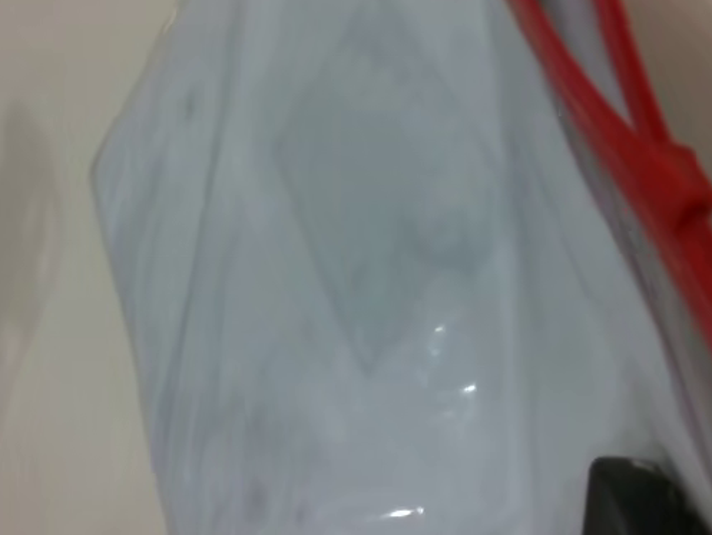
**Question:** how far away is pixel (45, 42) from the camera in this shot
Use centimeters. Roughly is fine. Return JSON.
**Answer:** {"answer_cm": 46}

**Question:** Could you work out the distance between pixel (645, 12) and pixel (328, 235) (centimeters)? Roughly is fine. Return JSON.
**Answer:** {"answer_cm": 10}

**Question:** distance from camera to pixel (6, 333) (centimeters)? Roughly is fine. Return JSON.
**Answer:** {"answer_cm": 44}

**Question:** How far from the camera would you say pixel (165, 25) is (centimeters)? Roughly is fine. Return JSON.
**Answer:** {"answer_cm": 35}

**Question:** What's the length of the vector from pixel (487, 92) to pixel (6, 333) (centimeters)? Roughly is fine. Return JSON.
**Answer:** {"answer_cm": 33}

